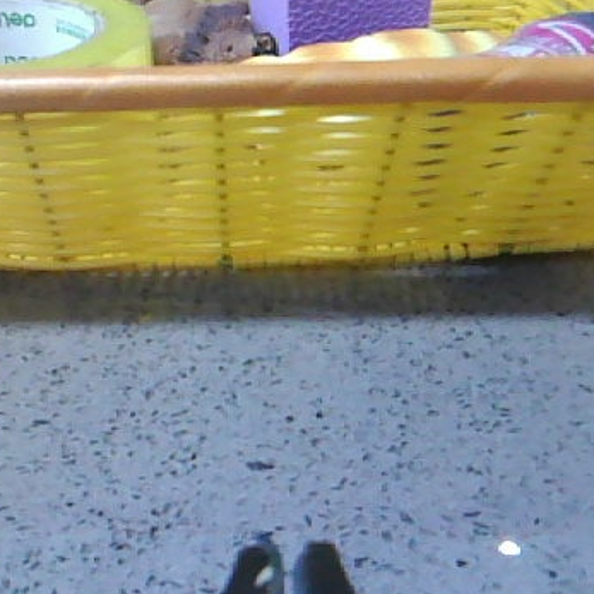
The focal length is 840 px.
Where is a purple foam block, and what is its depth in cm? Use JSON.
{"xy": [297, 12], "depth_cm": 31.4}
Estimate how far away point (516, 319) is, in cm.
23.5
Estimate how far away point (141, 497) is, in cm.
18.2
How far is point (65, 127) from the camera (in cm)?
18.8
